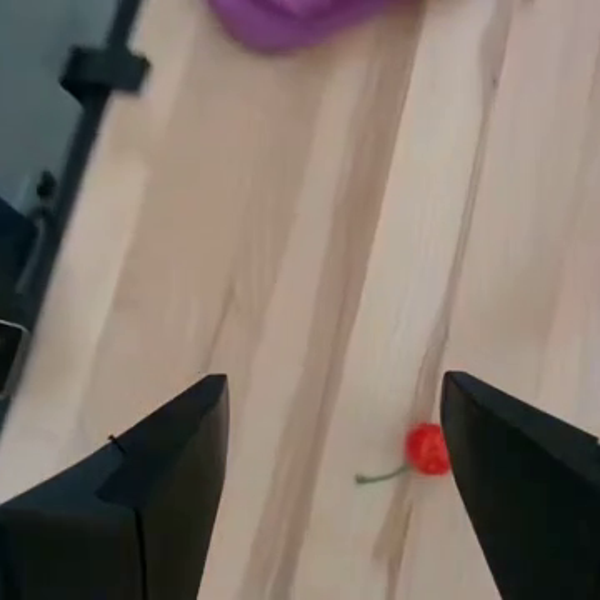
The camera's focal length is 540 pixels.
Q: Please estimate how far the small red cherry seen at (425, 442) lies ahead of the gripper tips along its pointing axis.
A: Estimated 11.1 centimetres.
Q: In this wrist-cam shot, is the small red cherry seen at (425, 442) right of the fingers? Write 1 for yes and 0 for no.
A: 1
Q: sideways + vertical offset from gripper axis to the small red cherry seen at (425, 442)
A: It's 5.5 centimetres to the right and 8.9 centimetres down in the gripper's frame.
